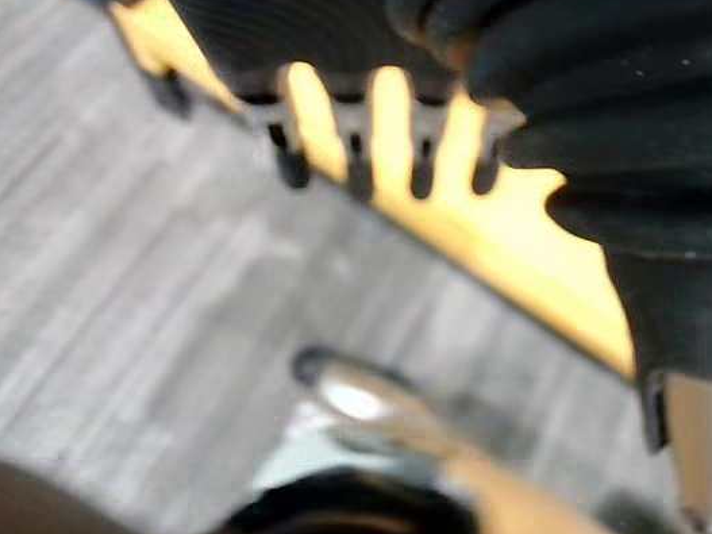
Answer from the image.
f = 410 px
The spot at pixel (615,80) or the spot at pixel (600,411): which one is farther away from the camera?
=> the spot at pixel (600,411)
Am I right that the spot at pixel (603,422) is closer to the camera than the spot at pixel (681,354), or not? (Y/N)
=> N
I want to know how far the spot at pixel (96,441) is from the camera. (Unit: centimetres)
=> Roughly 49.2 centimetres from the viewpoint.
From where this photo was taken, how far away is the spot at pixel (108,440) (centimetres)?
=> Looks like 49.4 centimetres.
